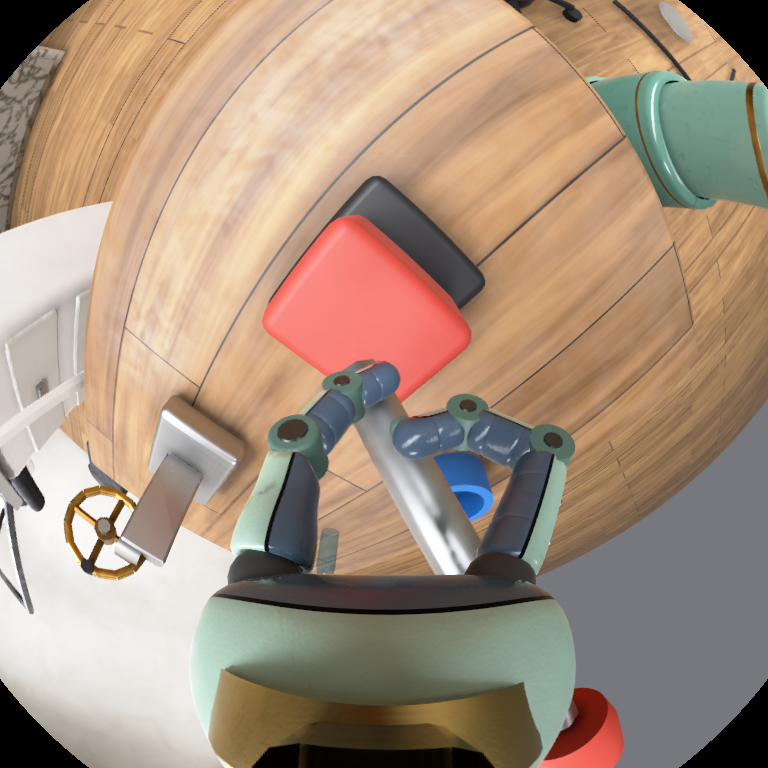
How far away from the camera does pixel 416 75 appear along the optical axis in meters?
0.130

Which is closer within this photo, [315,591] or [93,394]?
[315,591]

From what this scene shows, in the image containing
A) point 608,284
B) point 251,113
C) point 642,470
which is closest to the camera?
point 251,113

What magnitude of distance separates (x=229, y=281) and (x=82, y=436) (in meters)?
2.975

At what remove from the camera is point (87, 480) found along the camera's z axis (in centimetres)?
161.7

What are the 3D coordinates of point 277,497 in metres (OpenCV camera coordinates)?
(-0.019, 0.020, 0.047)

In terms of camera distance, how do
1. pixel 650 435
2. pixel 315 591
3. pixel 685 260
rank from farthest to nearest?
pixel 650 435
pixel 685 260
pixel 315 591

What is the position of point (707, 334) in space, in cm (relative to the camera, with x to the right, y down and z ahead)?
(196.7, -30.1, 96.1)

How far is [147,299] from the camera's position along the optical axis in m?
0.232

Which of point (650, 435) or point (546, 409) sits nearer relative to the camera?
point (546, 409)

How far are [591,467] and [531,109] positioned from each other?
2.068 m

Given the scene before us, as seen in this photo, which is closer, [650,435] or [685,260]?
[685,260]

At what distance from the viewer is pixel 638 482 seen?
174.5cm

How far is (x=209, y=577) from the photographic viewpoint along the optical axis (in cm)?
202.6

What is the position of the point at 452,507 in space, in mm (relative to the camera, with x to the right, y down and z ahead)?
(22, 40, 86)

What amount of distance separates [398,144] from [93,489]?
46.3cm

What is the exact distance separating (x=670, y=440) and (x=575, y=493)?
93.8cm

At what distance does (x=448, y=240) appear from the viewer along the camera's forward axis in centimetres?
18.6

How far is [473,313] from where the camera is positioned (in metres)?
0.244

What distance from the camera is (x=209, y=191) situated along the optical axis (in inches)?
7.07

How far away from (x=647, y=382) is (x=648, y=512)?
3.642 metres

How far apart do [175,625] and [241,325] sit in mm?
3001

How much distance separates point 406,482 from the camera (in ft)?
0.294
